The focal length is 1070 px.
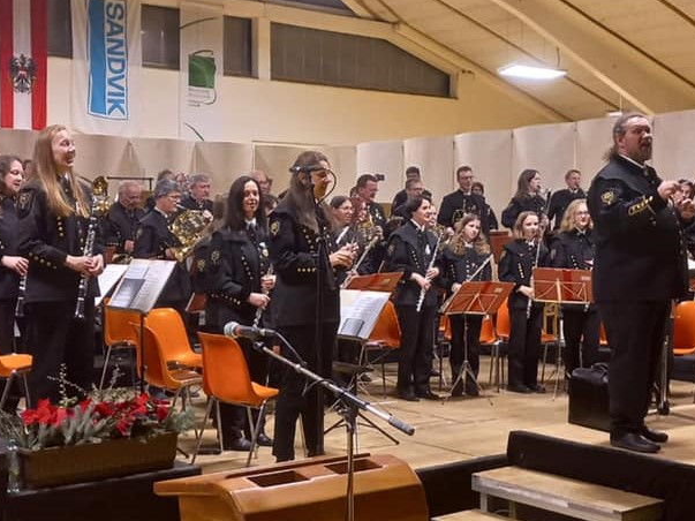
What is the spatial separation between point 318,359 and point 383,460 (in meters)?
0.96

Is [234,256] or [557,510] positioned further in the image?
[234,256]

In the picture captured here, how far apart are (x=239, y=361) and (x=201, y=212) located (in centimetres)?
409

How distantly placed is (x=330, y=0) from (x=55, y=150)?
550 inches

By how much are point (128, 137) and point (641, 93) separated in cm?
775

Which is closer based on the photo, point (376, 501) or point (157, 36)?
point (376, 501)

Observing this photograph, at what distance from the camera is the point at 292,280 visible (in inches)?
216

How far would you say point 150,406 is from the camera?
4508 millimetres

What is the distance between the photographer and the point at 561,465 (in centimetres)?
547

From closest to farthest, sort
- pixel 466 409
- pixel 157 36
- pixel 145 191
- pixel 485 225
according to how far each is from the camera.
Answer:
pixel 466 409
pixel 485 225
pixel 145 191
pixel 157 36

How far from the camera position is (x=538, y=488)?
5.22 metres

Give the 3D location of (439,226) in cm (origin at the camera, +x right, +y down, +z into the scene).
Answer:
(85, -31, 993)

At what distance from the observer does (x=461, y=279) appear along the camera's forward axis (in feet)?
30.2

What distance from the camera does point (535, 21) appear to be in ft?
49.8

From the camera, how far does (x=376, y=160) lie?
57.5 ft

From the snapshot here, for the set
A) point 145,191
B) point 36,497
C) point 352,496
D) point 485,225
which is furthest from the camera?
point 145,191

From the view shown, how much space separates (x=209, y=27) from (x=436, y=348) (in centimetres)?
852

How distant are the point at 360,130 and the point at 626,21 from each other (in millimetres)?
5437

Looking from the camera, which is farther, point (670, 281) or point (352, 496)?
point (670, 281)

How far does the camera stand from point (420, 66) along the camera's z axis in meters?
19.6

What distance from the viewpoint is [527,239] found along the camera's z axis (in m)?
9.45

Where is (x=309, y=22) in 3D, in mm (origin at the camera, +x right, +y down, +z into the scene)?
(-650, -4057, 18254)

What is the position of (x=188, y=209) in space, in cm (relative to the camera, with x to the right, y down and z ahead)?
(-148, -48, 991)
